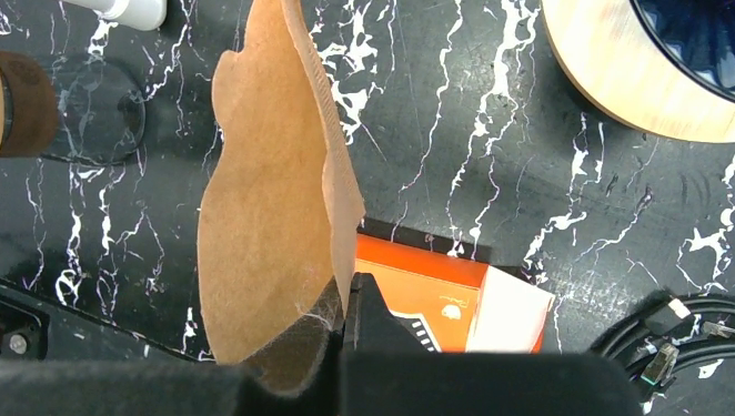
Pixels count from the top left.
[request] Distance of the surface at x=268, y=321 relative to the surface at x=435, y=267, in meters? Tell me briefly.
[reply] 0.193m
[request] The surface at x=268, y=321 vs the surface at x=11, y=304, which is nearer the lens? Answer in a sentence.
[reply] The surface at x=268, y=321 is closer.
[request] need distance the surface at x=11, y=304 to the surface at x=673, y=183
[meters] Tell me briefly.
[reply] Approximately 0.570m.
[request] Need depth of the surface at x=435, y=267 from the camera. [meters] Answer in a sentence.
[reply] Its depth is about 0.301m.
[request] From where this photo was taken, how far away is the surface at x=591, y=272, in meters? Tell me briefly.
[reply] Around 0.309m.
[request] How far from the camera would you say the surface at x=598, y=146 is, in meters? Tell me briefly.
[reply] 0.298m from the camera.
